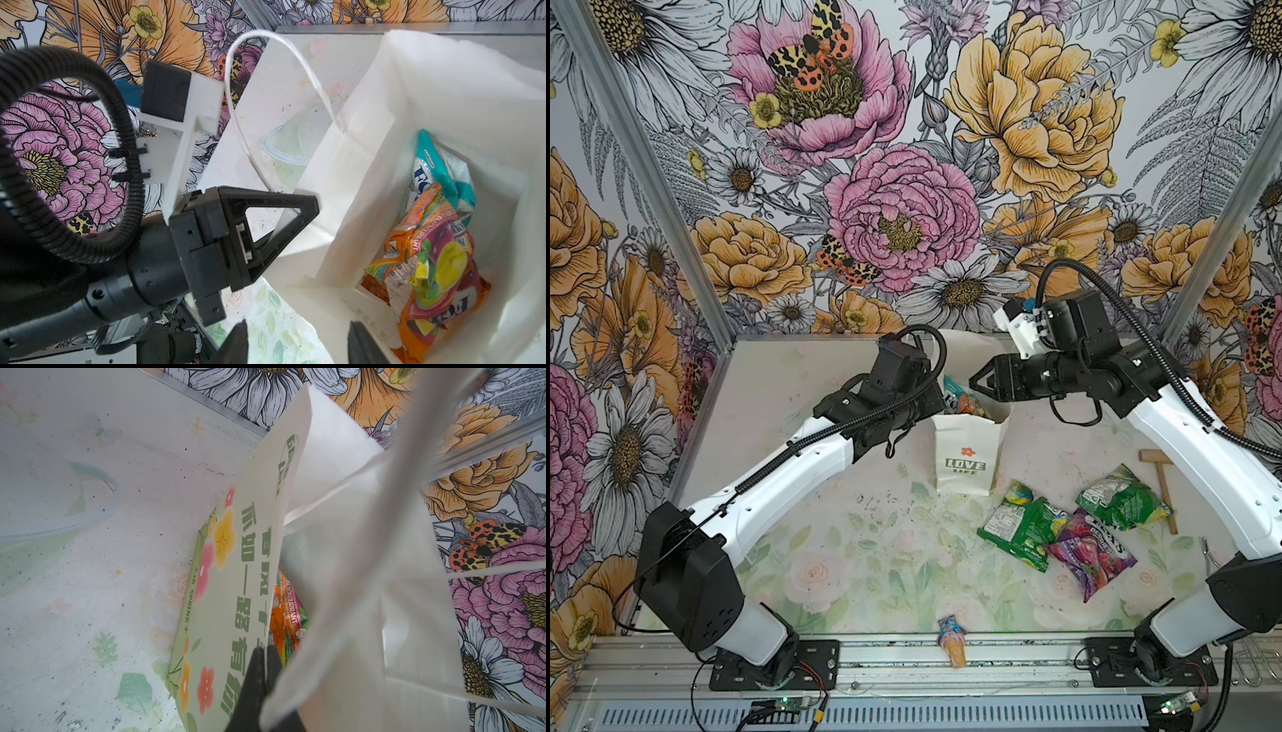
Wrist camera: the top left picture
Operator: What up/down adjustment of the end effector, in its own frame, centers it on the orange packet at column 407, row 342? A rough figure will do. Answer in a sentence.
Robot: Go 12 cm down.
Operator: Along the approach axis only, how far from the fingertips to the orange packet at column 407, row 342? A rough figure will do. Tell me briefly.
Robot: Looks like 8 cm.
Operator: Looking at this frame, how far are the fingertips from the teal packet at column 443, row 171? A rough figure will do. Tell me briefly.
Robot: Approximately 24 cm.
